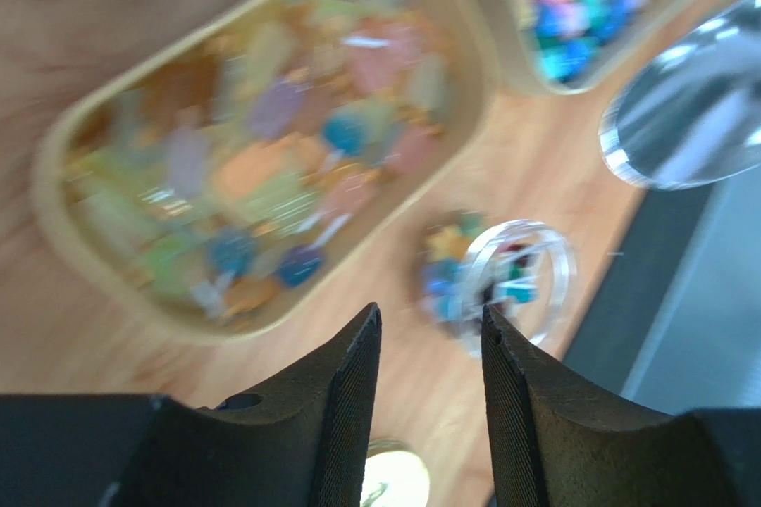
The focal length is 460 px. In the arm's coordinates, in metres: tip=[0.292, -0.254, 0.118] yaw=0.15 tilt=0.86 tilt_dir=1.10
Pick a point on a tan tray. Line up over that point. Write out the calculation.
Tan tray: at (165, 315)
Where the gripper would land: (329, 263)
Gap right in the picture ≈ -0.071 m
Gap up in the picture ≈ -0.016 m
Picture right, in the arm's axes = (cos(yaw), sin(yaw)) = (cos(0.15), sin(0.15)) = (0.989, 0.149)
Picture up, in the arm's axes = (-sin(yaw), cos(yaw)) = (-0.149, 0.989)
Move = gap right · picture right + gap up · picture up = -0.071 · (0.989, 0.149) + (-0.016) · (-0.149, 0.989) = (-0.068, -0.026) m
Target = tip + move = (0.292, -0.254) + (-0.068, -0.026) = (0.224, -0.280) m
Distance to move = √((-0.068)² + (-0.026)²) = 0.073 m
Lined up already (within 0.02 m)? 0.073 ≥ 0.02, so no
